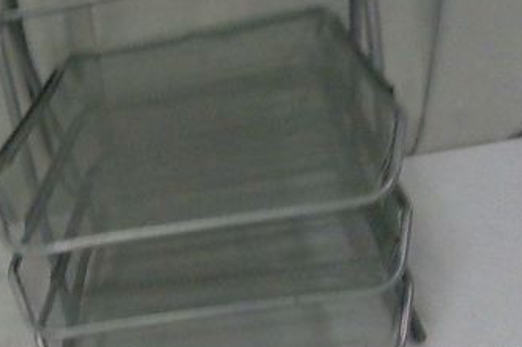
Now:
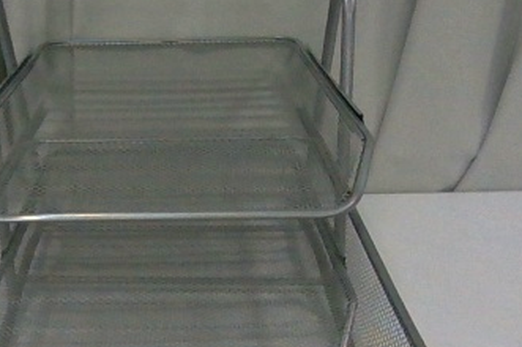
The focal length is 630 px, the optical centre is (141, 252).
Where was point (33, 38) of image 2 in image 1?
[58, 50]
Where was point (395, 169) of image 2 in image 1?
[452, 124]
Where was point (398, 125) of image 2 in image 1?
[449, 77]
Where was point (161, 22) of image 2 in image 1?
[181, 15]
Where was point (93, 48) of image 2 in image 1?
[117, 52]
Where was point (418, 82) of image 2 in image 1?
[465, 29]
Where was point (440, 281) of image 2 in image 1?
[514, 240]
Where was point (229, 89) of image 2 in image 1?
[261, 70]
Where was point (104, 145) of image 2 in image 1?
[144, 147]
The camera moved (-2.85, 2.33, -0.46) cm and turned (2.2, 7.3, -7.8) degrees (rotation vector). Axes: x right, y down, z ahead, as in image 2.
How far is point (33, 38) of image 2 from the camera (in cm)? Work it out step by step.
Same point in image 1: (58, 50)
Lens distortion: small
With the camera's turn undone = (58, 50) rotated by (-2.2, -7.3, 7.8) degrees = (3, 57)
Parallax in x = 3 - 33 = -30 px
Pixels from centre = 3 - 141 = -138 px
Depth = (focal length × move right - pixels from centre × move ahead) / parallax = (630 × (-2.85) - (-138) × (-0.46)) / (-30) = (-1795.5 - 63.48) / (-30) = -1858.98 / (-30) = 62.0 cm
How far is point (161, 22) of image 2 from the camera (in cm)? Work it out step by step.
Same point in image 1: (181, 15)
Lens distortion: small
With the camera's turn undone = (181, 15) rotated by (-2.2, -7.3, 7.8) degrees = (131, 45)
Parallax in x = 131 - 161 = -30 px
Pixels from centre = 131 - 141 = -10 px
Depth = (focal length × move right - pixels from centre × move ahead) / parallax = (630 × (-2.85) - (-10) × (-0.46)) / (-30) = (-1795.5 - 4.6) / (-30) = -1800.1 / (-30) = 60.0 cm
